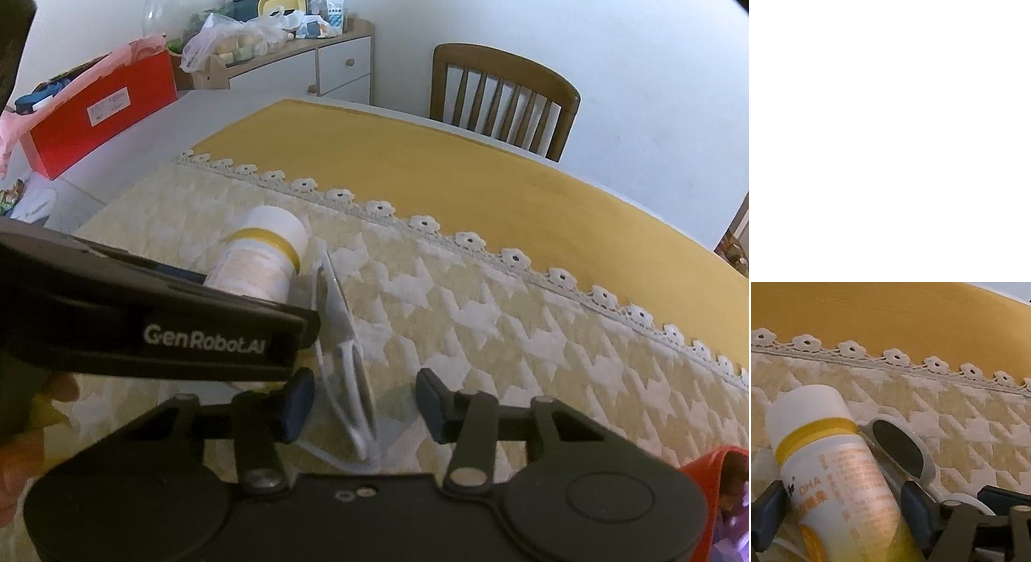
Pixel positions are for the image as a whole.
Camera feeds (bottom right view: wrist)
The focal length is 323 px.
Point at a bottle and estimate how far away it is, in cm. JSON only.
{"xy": [843, 490], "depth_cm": 11.8}
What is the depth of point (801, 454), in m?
0.132
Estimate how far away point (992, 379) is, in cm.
25.8
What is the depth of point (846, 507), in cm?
11.4
